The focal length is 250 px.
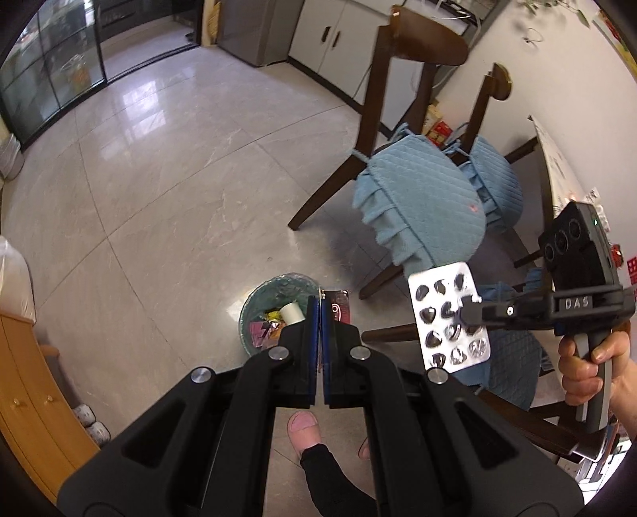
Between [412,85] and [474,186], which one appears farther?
[412,85]

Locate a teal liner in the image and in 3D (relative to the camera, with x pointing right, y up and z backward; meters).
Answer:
(279,282), at (-0.097, -0.080, -0.575)

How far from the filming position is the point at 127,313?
638mm

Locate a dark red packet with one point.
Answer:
(339, 308)

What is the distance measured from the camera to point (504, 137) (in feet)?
3.412

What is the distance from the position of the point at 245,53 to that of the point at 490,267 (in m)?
2.140

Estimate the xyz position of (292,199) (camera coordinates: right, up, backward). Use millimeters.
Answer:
(-110, 198, -977)

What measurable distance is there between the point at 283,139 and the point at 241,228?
1.681 ft

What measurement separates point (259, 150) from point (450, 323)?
1.073 meters

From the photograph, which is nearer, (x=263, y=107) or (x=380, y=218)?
(x=380, y=218)

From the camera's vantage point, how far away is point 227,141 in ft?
3.305

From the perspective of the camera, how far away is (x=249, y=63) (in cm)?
132.1

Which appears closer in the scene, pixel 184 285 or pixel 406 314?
pixel 184 285

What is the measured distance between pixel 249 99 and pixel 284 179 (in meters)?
0.614

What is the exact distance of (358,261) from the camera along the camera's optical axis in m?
0.954

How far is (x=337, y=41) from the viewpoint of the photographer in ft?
3.479

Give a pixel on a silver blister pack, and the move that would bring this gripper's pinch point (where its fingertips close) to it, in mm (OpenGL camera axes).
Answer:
[450,318], offset (98, -18, -30)

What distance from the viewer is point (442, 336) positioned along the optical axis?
0.159 metres

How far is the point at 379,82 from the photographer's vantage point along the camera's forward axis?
440 millimetres

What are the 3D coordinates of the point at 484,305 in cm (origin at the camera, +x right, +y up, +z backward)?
(12.0, -4.2, -14.7)
